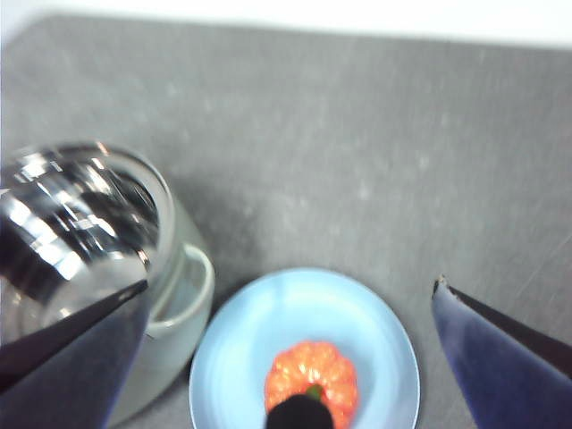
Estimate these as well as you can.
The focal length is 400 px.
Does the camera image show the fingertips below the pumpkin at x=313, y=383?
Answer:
No.
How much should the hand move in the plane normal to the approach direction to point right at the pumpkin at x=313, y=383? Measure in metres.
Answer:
It's 0.016 m right and 0.165 m down in the gripper's frame.
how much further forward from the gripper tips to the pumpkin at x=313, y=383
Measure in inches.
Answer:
Roughly 5.1 in ahead of the tips.
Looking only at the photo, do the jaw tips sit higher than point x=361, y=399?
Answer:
Yes.
